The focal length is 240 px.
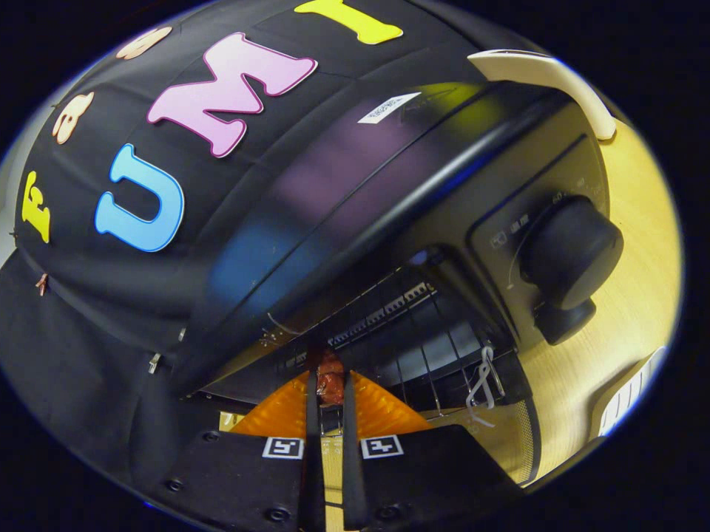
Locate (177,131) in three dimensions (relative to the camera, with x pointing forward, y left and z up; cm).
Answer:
(35.6, 38.9, 36.7)

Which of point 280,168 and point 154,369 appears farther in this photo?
point 154,369

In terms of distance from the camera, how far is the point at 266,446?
5.5 cm

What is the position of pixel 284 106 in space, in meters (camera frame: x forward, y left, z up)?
(0.389, 0.134, 0.391)

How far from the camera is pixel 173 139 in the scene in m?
0.364

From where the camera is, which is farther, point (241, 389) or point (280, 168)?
point (280, 168)

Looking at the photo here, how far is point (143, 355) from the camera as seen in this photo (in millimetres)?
594

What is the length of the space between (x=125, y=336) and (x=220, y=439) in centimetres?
99.1

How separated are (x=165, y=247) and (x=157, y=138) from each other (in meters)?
0.353

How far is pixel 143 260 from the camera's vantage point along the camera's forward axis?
516mm

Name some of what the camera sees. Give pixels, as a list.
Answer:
- metal hook (483, 378)
- big knob (572, 251)
- wire rack (416, 347)
- food (330, 381)
- toaster oven (364, 214)

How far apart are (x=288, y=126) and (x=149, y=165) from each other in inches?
14.39

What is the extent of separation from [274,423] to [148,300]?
31.27 inches

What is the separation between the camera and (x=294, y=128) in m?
0.427

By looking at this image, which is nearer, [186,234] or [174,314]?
[186,234]

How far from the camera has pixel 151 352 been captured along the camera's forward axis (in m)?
0.631

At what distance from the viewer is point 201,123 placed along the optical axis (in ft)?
1.190

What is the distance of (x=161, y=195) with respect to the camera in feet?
1.443
